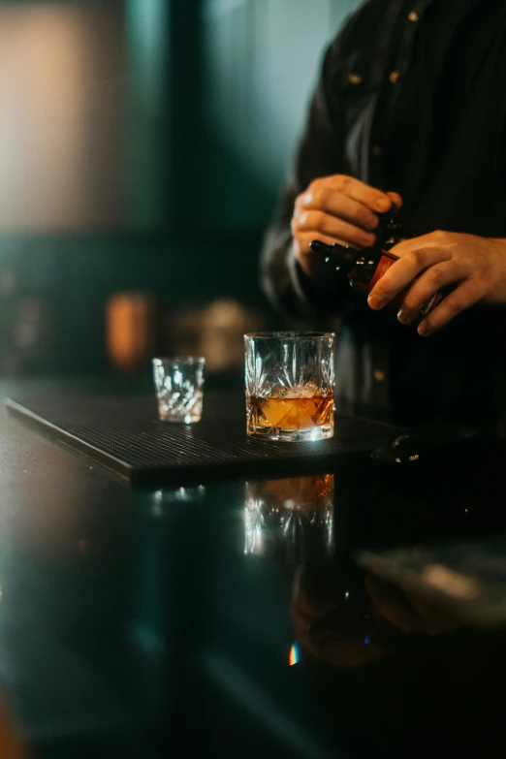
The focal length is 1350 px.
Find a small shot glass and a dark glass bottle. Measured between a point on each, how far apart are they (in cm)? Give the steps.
Small shot glass: at (179, 388), depth ≈ 131.6 cm
Dark glass bottle: at (370, 260), depth ≈ 126.3 cm
Offset across the image ≈ 21.8 cm
Depth offset = 131.6 - 126.3 = 5.3 cm
Total distance = sqrt(offset across the image^2 + depth offset^2) = sqrt(21.8^2 + 5.3^2) = 22.4 cm
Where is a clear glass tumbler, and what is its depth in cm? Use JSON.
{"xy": [290, 385], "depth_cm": 120.6}
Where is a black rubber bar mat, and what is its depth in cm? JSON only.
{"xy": [185, 446], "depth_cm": 116.0}
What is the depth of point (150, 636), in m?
0.795
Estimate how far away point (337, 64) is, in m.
1.708
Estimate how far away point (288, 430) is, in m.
1.191
